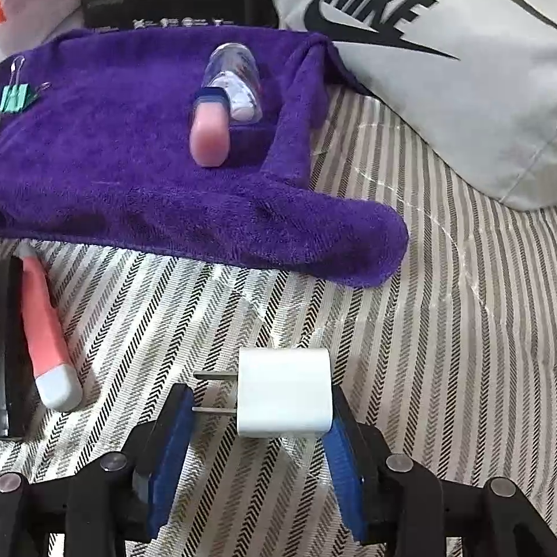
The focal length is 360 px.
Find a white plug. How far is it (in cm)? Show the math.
Pixel: (283, 386)
Edges: (263, 348), (263, 437)
Size in the image = 437 - 348 = 89 px
Physical size ≈ 2.7 cm
Distance from the camera = focal length · physical size / size in the image = 360 · 2.7 / 89 = 10.9 cm
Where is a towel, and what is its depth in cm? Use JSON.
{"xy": [95, 163], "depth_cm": 18.3}
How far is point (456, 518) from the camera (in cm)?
6.2
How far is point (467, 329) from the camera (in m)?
0.14
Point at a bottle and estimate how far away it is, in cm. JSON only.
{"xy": [234, 84], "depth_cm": 17.6}
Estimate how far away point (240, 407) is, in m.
0.10
